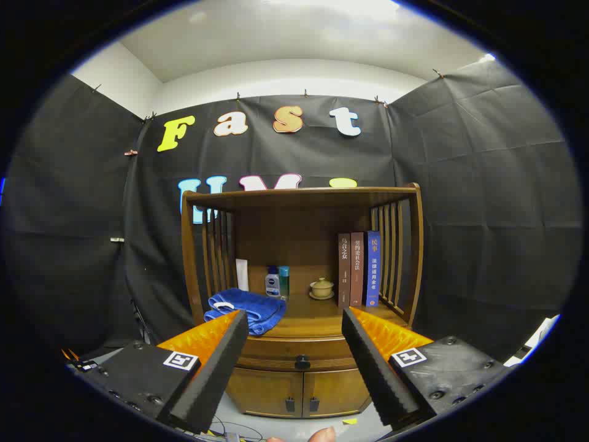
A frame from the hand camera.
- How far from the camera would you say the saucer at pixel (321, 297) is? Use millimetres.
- about 639 mm
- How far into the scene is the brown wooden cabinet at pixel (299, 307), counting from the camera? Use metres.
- about 0.590 m
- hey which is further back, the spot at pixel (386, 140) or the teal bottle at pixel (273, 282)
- the spot at pixel (386, 140)
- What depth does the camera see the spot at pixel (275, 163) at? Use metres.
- about 1.192 m
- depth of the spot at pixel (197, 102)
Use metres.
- about 1.277 m
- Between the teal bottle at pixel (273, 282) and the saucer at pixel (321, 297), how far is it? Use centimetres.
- about 18.5 cm
